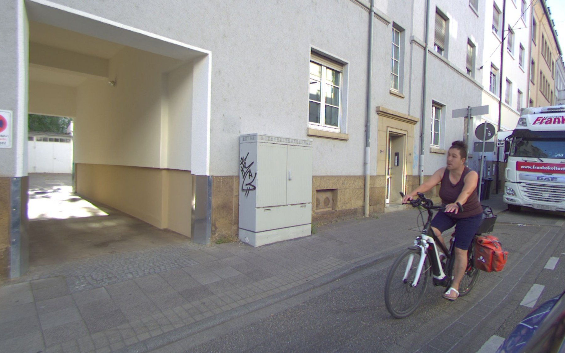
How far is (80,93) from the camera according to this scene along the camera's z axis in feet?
38.4

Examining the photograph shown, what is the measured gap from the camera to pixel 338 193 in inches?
297

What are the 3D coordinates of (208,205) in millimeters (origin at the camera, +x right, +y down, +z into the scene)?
(-1205, 455, 5074)

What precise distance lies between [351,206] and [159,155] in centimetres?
473

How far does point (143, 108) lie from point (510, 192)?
1203 centimetres

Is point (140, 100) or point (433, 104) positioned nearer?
point (140, 100)

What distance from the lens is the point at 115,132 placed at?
8.48 m

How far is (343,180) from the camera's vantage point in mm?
7632

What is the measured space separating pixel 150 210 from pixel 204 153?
2586 mm

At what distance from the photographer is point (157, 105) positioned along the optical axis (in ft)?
20.5

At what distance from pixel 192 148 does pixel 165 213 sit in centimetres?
181

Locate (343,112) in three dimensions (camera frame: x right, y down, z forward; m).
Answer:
(1.57, -1.56, 7.76)

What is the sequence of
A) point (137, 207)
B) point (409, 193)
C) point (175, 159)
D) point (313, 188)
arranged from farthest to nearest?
1. point (137, 207)
2. point (313, 188)
3. point (175, 159)
4. point (409, 193)

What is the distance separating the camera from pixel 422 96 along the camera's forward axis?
10.6 meters

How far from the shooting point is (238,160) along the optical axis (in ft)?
18.2

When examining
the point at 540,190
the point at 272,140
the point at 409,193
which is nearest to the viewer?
the point at 409,193

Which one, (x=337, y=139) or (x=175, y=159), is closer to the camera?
(x=175, y=159)

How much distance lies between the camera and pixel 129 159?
7.62 meters

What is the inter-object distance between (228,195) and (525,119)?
11118 mm

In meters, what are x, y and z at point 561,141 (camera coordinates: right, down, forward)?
(9.11, -1.09, 10.00)

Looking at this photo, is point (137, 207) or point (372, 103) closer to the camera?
point (137, 207)

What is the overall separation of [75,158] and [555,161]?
1746cm

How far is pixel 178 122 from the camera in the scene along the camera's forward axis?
586 cm
